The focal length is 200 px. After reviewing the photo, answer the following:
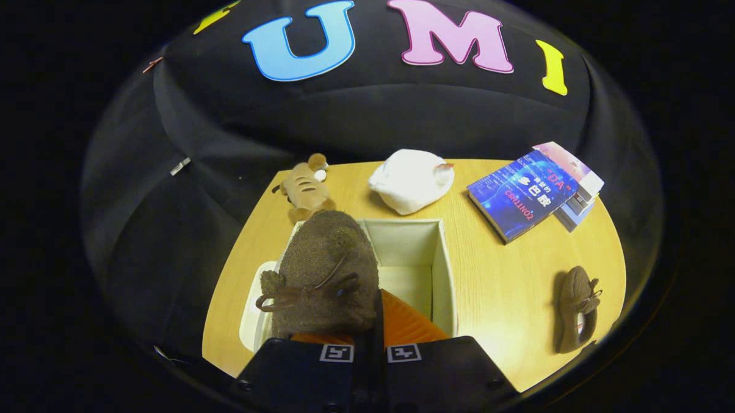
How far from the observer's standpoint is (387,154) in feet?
2.136

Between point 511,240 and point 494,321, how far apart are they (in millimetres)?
186

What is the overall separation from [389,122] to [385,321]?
1.943ft

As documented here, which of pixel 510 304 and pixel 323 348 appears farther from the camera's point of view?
pixel 510 304

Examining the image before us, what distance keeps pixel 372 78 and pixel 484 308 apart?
2.178ft

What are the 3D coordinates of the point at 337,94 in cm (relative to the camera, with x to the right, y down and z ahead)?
(-8.7, -37.0, 49.0)

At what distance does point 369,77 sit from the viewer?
440mm

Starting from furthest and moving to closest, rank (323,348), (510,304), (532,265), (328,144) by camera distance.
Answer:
(328,144), (532,265), (510,304), (323,348)

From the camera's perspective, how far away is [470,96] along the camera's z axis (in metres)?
0.447

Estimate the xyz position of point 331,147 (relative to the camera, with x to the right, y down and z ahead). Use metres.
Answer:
(-0.123, -0.231, 0.653)

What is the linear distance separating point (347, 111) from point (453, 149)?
37.1cm

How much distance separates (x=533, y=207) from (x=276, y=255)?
0.598 m

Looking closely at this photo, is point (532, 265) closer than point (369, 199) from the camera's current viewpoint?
Yes

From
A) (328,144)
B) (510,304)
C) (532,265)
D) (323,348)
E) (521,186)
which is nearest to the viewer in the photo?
(323,348)

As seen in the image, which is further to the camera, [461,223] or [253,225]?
[253,225]

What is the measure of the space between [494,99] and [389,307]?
670 mm

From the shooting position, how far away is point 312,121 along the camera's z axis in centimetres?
57.2

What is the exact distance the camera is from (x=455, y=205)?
436 mm

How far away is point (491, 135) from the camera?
539 mm

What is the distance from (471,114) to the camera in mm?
494

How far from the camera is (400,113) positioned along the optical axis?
52.6 cm

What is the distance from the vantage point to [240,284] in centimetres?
39.3

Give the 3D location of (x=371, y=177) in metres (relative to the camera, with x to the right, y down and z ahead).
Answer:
(0.008, -0.071, 0.419)
